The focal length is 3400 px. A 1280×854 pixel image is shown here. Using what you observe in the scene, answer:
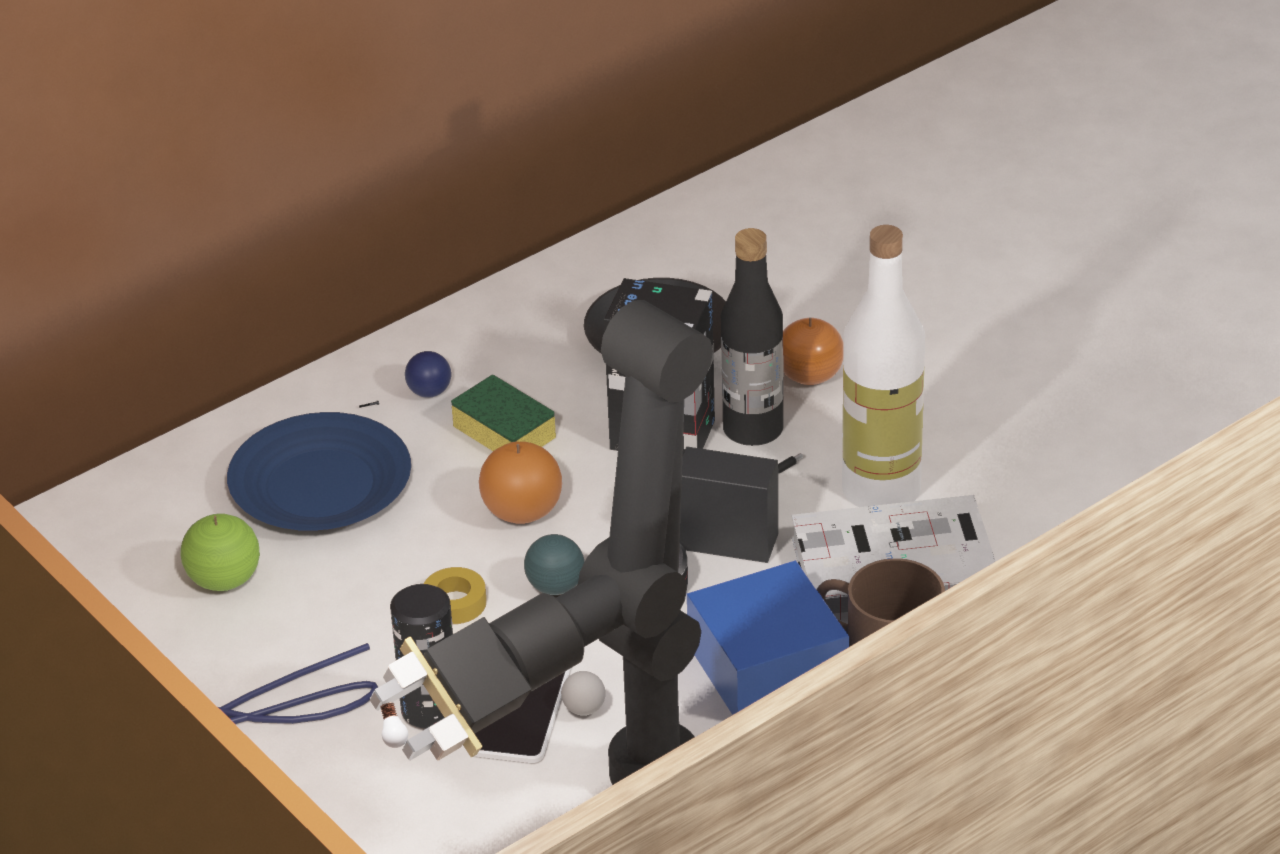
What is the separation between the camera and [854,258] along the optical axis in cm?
357.5

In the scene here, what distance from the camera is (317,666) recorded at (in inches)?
122.31

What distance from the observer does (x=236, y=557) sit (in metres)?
3.159

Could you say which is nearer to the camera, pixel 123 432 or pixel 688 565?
pixel 688 565

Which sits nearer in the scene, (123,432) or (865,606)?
(865,606)

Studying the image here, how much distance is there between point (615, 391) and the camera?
3.292 metres

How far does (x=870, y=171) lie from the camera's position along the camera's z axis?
3696 millimetres

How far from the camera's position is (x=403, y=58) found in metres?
3.489

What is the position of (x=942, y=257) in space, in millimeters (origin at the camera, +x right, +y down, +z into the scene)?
(317, -178, 3571)

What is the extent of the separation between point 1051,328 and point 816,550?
0.448 meters

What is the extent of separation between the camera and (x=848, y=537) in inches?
125.42

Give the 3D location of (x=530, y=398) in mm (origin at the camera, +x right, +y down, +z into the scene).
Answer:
(-108, -28, 3354)

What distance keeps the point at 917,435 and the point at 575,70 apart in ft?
2.214

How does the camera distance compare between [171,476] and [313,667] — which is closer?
[313,667]

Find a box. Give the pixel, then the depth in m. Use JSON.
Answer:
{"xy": [729, 504], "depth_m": 3.171}

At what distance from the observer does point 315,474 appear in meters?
3.321

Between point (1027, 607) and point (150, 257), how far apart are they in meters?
1.171

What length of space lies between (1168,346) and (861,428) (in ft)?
1.360
